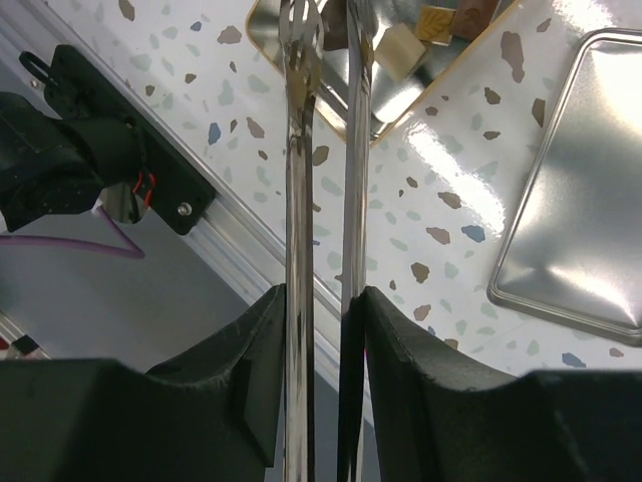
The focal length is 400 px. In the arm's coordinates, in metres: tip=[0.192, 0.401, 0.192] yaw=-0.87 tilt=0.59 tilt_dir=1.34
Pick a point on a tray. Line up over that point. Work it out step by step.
Tray: pixel (569, 265)
Spot straight below the gripper: (325, 294)
Gap right in the picture ≈ 0.116 m
Gap up in the picture ≈ -0.051 m (measured in the arm's xy plane; from this camera angle, the point appears above the landing spot)
Picture right, in the arm's axes = (cos(yaw), sin(yaw)) = (cos(-0.87), sin(-0.87)) = (0.645, -0.764)
Picture up, in the arm's axes = (-sin(yaw), cos(yaw)) = (0.764, 0.645)
Move = gap right * picture right + gap up * picture up = 0.116 * (0.645, -0.764) + (-0.051) * (0.764, 0.645) = (0.036, -0.122) m
Target = tip + move = (0.192, 0.401) + (0.036, -0.122) = (0.228, 0.279) m
Length of the move = sqrt(0.036^2 + (-0.122)^2) = 0.127 m
Lined up before moving (within 0.02 m)? 0.127 >= 0.02, so no
